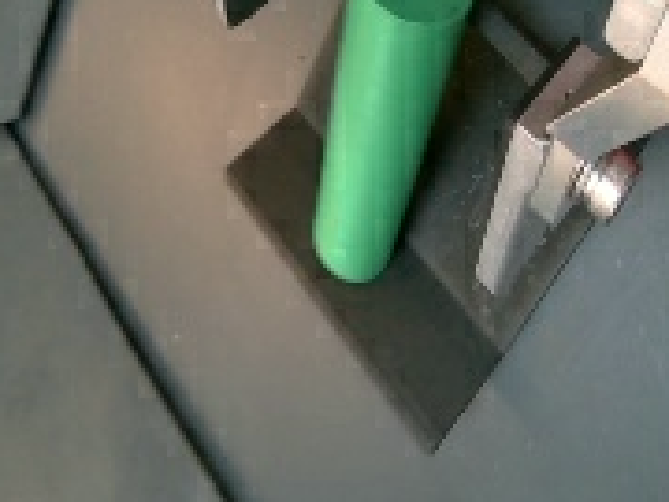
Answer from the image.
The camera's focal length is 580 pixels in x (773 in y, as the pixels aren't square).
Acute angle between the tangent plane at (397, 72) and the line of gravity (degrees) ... 41
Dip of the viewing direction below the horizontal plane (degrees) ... 57
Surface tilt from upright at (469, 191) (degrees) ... 88
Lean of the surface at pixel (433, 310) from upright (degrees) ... 38
